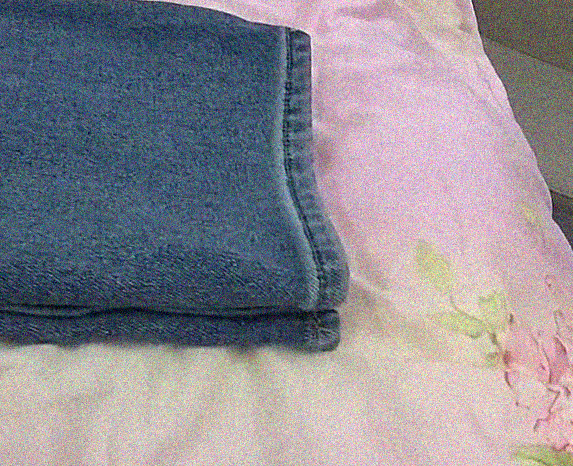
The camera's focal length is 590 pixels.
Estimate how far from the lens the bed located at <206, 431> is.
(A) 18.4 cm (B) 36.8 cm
(A)
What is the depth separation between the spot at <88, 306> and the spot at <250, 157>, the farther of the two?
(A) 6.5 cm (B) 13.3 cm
(A)
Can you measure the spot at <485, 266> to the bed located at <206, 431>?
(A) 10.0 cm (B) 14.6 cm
(B)
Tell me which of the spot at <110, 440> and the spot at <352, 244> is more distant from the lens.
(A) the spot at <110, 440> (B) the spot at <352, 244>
(B)
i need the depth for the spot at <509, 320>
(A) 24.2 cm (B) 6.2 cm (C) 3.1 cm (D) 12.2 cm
(A)
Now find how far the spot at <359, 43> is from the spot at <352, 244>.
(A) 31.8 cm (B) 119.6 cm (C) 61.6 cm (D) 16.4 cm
(D)
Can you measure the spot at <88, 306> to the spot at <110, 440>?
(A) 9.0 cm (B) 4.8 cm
(B)
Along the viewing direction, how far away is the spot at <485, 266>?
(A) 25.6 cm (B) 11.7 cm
(A)
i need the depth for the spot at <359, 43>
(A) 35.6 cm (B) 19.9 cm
(A)
